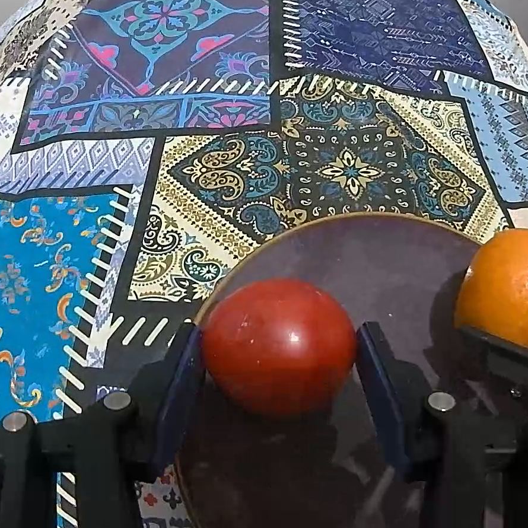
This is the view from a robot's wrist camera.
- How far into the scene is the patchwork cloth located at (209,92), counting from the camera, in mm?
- Approx. 238 mm
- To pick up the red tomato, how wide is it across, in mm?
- Approx. 46 mm
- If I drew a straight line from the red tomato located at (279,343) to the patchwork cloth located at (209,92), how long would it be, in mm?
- Approx. 198 mm
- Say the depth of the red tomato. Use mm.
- Approx. 99 mm
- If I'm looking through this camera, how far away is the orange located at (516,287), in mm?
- Approx. 118 mm
